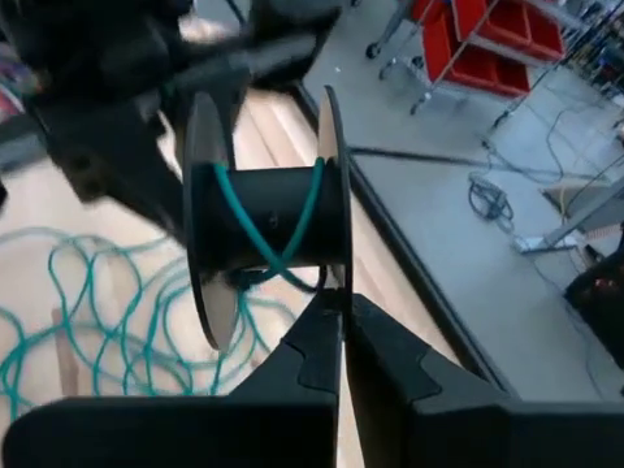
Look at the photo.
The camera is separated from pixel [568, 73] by 5543 mm.
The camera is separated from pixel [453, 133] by 3079 mm.
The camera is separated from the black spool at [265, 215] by 114 mm.
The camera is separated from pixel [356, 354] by 85 mm.
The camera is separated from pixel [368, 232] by 523 mm.
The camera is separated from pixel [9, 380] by 253 mm.
